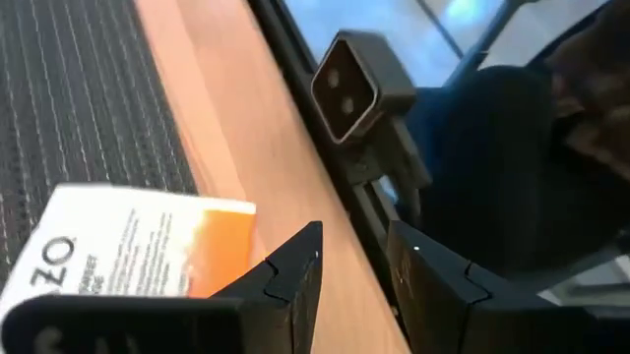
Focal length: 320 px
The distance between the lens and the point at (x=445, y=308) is 0.065 m.
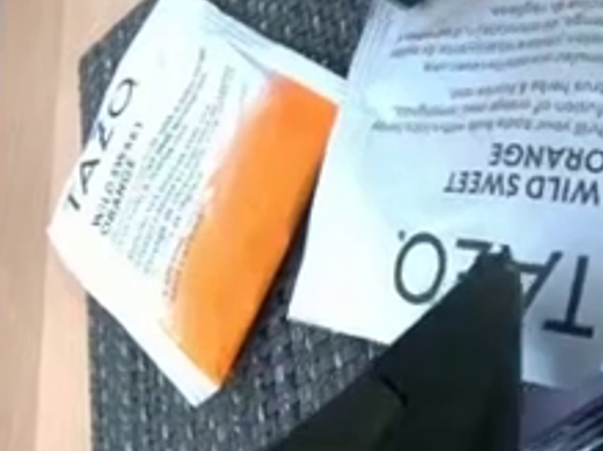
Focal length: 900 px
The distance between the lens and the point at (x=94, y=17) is 0.251 m.
